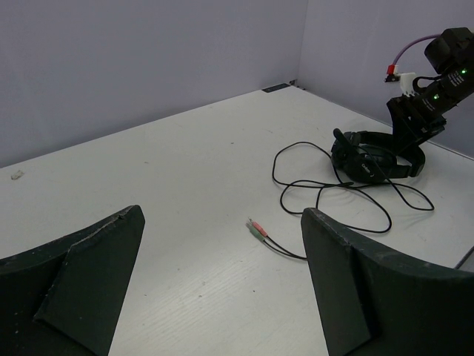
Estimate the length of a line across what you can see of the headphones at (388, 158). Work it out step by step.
Physical size ≈ 18.3 cm
Endpoints: (332, 154), (424, 162)
Size in the image = √((424 - 332)² + (162 - 154)²) = 92 px
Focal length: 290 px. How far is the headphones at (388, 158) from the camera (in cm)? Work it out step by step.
Depth = focal length × physical size / size in the image = 290 × 18.3 / 92 = 57.7 cm
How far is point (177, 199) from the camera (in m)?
0.55
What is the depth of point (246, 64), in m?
0.89
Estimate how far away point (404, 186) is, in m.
0.58
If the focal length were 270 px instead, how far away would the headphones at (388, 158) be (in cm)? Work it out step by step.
Depth = focal length × physical size / size in the image = 270 × 18.3 / 92 = 53.7 cm
